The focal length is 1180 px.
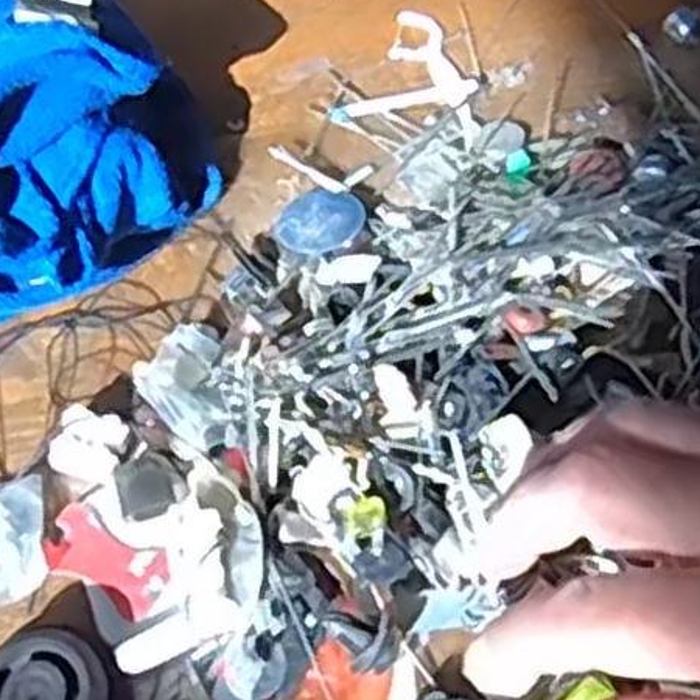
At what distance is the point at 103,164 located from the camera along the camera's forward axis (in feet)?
1.19

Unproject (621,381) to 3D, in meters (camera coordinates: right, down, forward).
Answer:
(0.080, 0.009, 0.365)

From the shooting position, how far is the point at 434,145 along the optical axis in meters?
0.42

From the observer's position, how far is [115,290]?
0.39 metres

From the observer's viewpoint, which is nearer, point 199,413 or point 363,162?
point 199,413

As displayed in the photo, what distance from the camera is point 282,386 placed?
0.35m

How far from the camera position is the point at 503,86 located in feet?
1.44

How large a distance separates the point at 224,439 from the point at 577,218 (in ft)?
0.43

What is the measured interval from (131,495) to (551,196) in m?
0.16

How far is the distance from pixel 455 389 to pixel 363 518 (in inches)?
2.12

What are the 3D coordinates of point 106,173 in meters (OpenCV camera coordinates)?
(-0.077, -0.055, 0.364)

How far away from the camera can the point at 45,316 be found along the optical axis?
387mm

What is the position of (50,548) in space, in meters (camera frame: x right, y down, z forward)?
(-0.087, 0.057, 0.346)

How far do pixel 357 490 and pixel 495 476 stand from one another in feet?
0.13

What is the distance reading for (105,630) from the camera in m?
0.33

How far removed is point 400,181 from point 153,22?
0.13 m

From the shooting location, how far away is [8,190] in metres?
0.35

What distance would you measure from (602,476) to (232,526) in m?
0.12

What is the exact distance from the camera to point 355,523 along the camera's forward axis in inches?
13.01
